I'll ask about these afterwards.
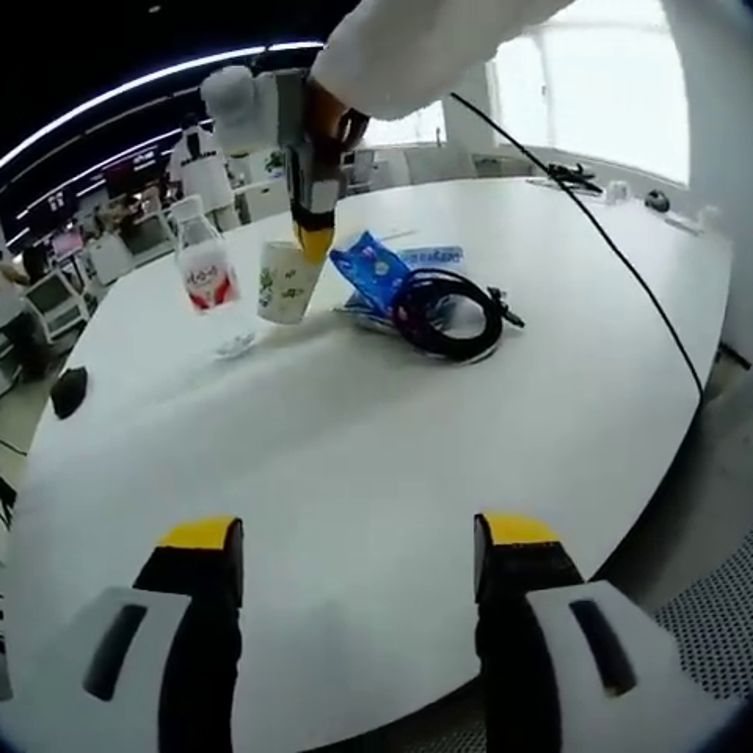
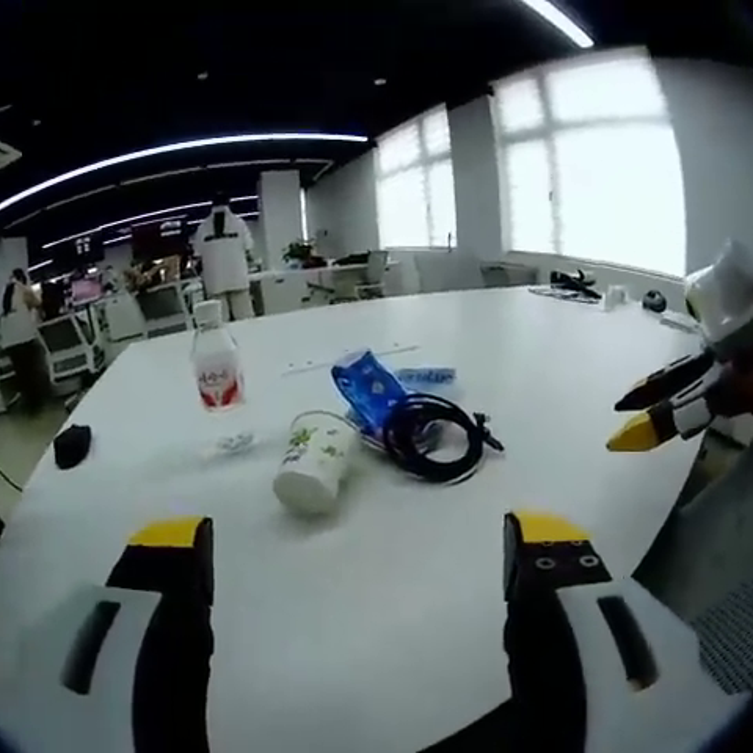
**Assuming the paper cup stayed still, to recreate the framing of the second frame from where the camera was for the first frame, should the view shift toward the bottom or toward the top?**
Toward the top

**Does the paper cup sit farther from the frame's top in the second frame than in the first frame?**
Yes

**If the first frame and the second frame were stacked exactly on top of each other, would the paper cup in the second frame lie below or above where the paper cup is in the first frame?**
Below

